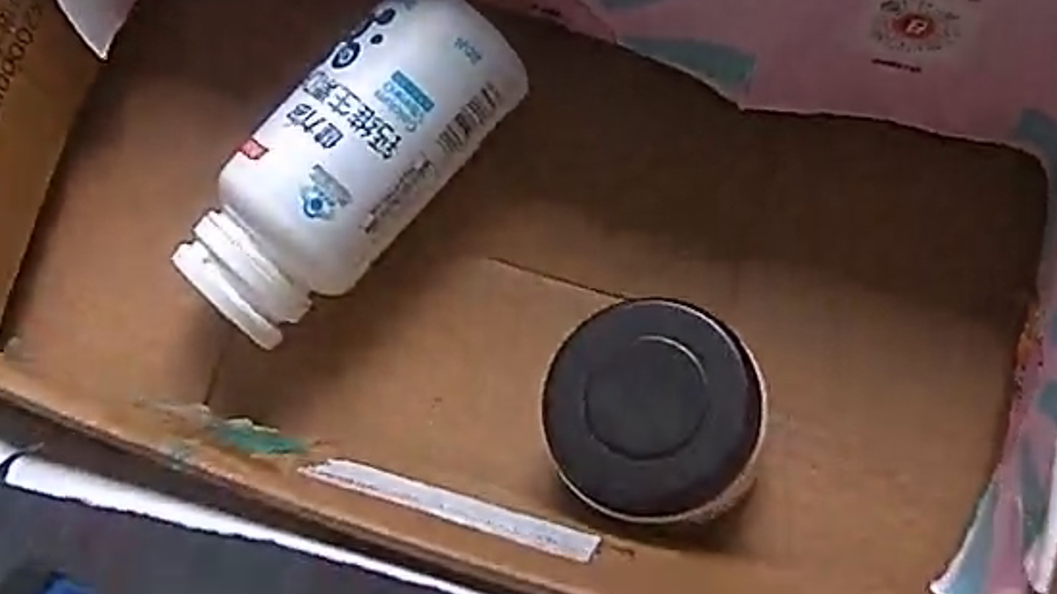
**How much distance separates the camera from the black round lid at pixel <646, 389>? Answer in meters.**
Approximately 0.276m

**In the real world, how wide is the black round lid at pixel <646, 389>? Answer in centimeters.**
Approximately 5.2cm

